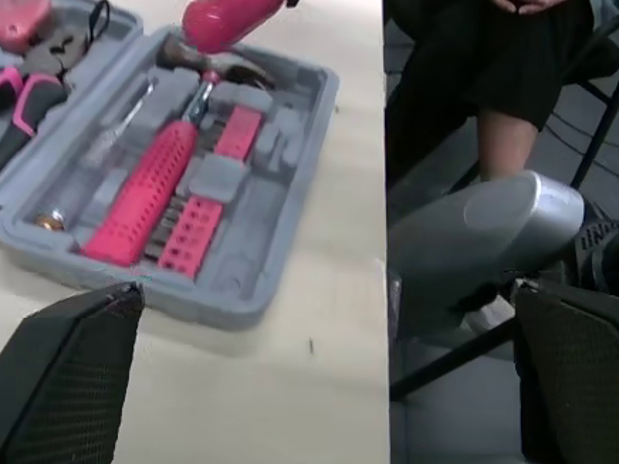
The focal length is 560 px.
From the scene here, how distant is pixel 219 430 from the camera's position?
0.665ft

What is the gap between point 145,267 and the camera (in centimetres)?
22.4

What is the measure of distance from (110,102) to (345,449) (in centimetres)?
21.2

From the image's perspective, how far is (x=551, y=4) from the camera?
873mm

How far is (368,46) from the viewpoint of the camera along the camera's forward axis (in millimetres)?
428

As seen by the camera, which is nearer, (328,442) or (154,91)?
(328,442)

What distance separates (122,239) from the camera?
23.2 centimetres

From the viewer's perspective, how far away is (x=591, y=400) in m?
0.08

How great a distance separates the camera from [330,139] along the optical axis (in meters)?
0.34

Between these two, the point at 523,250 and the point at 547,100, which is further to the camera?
the point at 547,100

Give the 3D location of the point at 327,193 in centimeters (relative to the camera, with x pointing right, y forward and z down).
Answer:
(0.9, 30.3, -2.1)

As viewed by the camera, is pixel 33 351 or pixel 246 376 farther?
pixel 246 376

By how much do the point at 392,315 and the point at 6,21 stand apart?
27.6 cm

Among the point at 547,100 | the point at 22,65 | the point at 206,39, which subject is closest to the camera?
the point at 206,39

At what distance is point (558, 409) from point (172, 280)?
16.2 cm

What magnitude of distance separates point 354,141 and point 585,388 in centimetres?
27.2

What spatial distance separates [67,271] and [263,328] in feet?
0.27

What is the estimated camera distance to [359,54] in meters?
0.42

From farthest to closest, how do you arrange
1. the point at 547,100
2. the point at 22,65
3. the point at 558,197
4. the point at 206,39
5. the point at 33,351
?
the point at 547,100, the point at 558,197, the point at 22,65, the point at 206,39, the point at 33,351

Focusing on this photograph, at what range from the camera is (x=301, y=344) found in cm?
23.6

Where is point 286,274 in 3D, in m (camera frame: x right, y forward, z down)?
(-0.011, 0.259, 0.020)

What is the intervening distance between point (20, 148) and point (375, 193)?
7.24 inches

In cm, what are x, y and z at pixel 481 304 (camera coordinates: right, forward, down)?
(13.2, 43.1, 5.6)
